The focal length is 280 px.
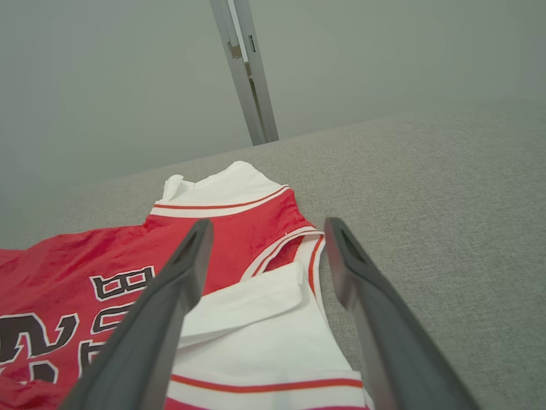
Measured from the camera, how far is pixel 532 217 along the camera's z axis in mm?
220

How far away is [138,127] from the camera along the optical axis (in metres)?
0.74

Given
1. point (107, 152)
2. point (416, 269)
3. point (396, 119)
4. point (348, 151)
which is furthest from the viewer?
point (107, 152)

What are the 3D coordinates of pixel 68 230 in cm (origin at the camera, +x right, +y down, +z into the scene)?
(-27.3, 3.5, 35.8)

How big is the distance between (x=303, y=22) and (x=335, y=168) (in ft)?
1.47

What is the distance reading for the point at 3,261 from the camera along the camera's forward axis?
30.8 centimetres

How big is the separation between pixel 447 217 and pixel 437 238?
2.8cm

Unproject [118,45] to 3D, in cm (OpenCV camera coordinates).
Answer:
(-36.0, -37.3, 62.9)

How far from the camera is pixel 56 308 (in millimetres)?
240

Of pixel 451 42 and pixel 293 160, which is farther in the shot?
pixel 451 42

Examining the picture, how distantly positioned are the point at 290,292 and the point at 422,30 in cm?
67.9

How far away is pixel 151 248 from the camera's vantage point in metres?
0.27

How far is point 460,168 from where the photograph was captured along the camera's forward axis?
286 mm

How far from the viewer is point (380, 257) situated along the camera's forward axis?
0.22m

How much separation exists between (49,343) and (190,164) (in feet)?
1.00

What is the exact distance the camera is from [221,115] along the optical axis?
727 mm

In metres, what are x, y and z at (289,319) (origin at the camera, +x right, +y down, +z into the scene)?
(0.011, 0.076, 0.187)

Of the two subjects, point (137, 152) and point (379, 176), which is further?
point (137, 152)

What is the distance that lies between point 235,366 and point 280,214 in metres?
0.14

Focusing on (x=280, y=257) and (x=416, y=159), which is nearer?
(x=280, y=257)

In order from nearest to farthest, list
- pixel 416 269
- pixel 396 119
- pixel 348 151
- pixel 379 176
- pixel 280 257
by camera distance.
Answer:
pixel 416 269 < pixel 280 257 < pixel 379 176 < pixel 348 151 < pixel 396 119

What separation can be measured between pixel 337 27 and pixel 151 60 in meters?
0.43

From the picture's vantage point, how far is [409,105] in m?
0.70
